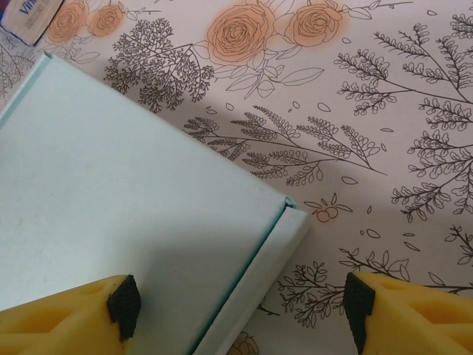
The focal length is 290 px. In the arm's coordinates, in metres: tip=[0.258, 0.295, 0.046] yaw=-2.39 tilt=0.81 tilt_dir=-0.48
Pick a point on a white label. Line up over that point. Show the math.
White label: at (29, 15)
Where the gripper would land: (242, 287)
Gap right in the picture ≈ -0.164 m
Gap up in the picture ≈ 0.186 m
Picture right, in the arm's axes = (cos(yaw), sin(yaw)) = (cos(-2.39), sin(-2.39)) = (-0.731, -0.683)
Picture up, in the arm's axes = (-sin(yaw), cos(yaw)) = (0.683, -0.731)
Move = gap right * picture right + gap up * picture up = -0.164 * (-0.731, -0.683) + 0.186 * (0.683, -0.731) = (0.247, -0.024) m
New position = tip + move = (0.258, 0.295) + (0.247, -0.024) = (0.505, 0.271) m
Distance to move = sqrt(0.247^2 + (-0.024)^2) = 0.248 m
Lined up before the move (within 0.02 m)? 0.248 >= 0.02, so no
